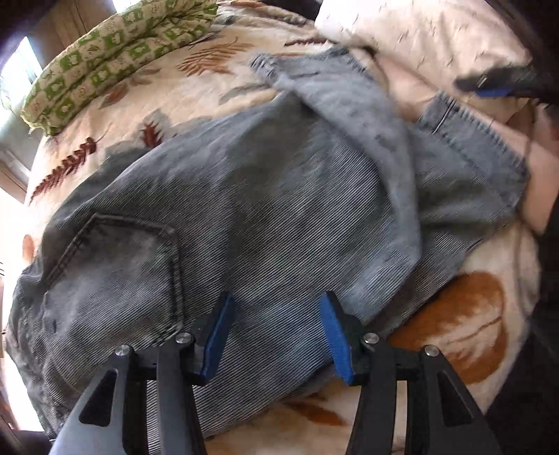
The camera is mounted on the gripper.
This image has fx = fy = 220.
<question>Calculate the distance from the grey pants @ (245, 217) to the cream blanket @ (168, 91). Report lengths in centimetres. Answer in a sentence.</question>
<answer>The vector from the grey pants @ (245, 217) to the cream blanket @ (168, 91) has a length of 25.1 centimeters.</answer>
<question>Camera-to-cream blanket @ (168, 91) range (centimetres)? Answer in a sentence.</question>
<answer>The distance from the camera to the cream blanket @ (168, 91) is 21.6 centimeters.</answer>
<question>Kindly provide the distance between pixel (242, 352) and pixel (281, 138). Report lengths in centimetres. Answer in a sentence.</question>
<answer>Pixel (242, 352) and pixel (281, 138) sit about 13.6 centimeters from each other.</answer>
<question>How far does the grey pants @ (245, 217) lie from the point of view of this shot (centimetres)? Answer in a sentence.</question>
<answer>From the viewpoint of this photo, the grey pants @ (245, 217) are 12.1 centimeters away.</answer>
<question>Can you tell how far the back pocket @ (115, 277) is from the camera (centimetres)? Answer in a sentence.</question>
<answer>The depth at the back pocket @ (115, 277) is 10.7 centimeters.</answer>
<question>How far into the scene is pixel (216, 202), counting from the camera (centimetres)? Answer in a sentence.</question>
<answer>From the look of it, pixel (216, 202) is 11.8 centimeters from the camera.</answer>
